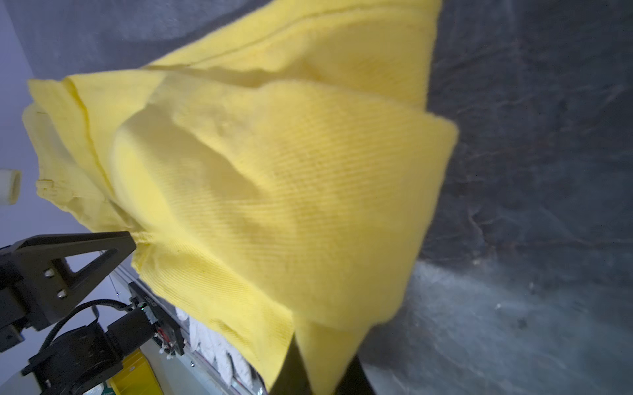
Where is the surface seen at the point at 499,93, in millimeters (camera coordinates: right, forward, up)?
(62, 75, 31)

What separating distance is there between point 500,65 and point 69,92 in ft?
1.151

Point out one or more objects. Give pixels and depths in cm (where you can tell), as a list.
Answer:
- grey table [531, 171]: 7.6 cm
- yellow trousers [274, 188]

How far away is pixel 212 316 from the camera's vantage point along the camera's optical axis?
0.627ft

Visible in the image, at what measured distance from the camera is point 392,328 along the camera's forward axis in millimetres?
128

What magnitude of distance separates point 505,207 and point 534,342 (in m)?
0.057

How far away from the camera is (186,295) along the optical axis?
0.643ft

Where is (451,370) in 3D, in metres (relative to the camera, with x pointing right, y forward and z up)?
(0.071, 0.116, -0.087)

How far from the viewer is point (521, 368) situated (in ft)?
0.318

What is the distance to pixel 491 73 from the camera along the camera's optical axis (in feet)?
0.243

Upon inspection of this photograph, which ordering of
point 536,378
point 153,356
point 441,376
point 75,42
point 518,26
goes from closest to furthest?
1. point 518,26
2. point 536,378
3. point 441,376
4. point 75,42
5. point 153,356

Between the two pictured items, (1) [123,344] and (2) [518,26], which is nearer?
(2) [518,26]

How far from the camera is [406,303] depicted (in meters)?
0.119

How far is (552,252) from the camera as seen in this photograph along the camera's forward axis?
0.260ft

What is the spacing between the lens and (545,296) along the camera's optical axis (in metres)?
0.085

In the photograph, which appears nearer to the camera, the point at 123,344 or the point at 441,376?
the point at 441,376

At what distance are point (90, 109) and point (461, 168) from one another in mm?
321

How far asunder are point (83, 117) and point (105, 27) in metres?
0.088
